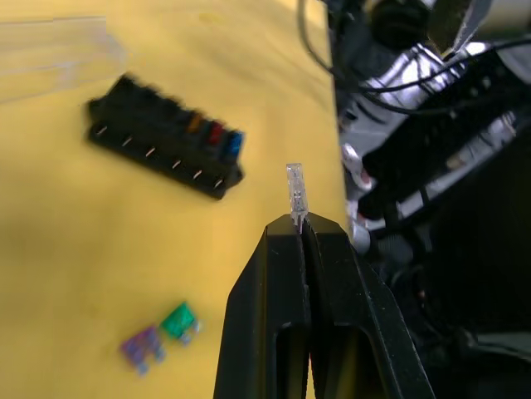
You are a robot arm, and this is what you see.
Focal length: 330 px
Quick check: is the fuse box at (164, 145) less than 6.2 cm wide? Yep
Centring the fuse box at (164, 145) horizontally in the frame: does it need to travel right or left? Right
Measured from the camera's view, what's the offset of the green fuse at (177, 322) from the fuse box at (164, 145) in left/right, up/down and forward/back? Right 1.7 cm, down 9.3 cm, back 3.7 cm
With respect to the picture, does the purple fuse at (140, 349) head down or up to reach the fuse box at (164, 145)? Up
Would the purple fuse at (140, 349) need to be nudged right or left to be horizontally centred in the image? Right
